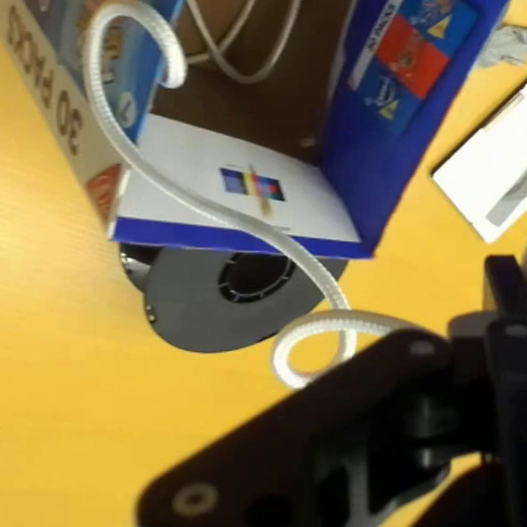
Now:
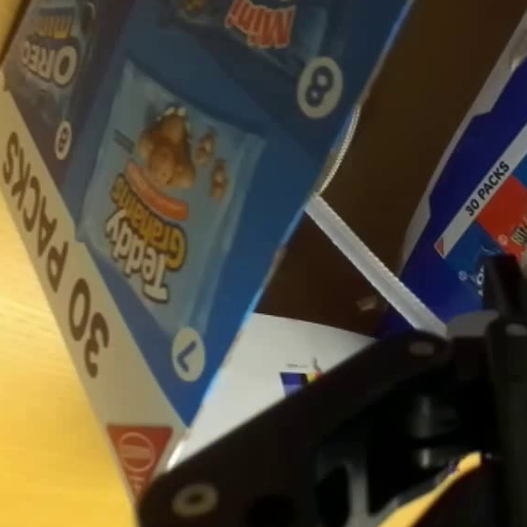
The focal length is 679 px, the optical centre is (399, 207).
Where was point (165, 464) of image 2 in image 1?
[119, 194]
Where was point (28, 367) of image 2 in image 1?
[51, 224]
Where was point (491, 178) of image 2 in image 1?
[383, 18]
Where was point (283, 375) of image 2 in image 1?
[223, 170]
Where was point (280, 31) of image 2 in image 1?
out of view
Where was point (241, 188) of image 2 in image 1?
out of view
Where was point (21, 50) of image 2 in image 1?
out of view
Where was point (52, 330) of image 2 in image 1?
[67, 192]
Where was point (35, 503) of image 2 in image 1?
[72, 348]
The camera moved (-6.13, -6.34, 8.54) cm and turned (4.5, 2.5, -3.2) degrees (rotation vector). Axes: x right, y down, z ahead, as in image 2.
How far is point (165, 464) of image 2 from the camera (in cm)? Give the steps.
Match in image 1: (119, 194)
Lens distortion: small
Corrected for the turn = (119, 194) rotated by (-4.5, -2.5, 3.2) degrees = (83, 231)
Disparity in y = 231 - 464 = -233 px
Pixels from centre = 231 - 207 = 24 px
Depth = (focal length * move down - pixels from centre * move ahead) / disparity = (679 * (-6.34) - 24 * 8.54) / (-233) = (-4304.86 - 204.96) / (-233) = -4509.82 / (-233) = 19.4 cm
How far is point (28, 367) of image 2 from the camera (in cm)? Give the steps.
Match in image 1: (51, 224)
Lens distortion: small
Corrected for the turn = (51, 224) rotated by (-4.5, -2.5, 3.2) degrees = (9, 258)
Disparity in y = 258 - 367 = -109 px
Pixels from centre = 258 - 207 = 51 px
Depth = (focal length * move down - pixels from centre * move ahead) / disparity = (679 * (-6.34) - 51 * 8.54) / (-109) = (-4304.86 - 435.54) / (-109) = -4740.4 / (-109) = 43.5 cm
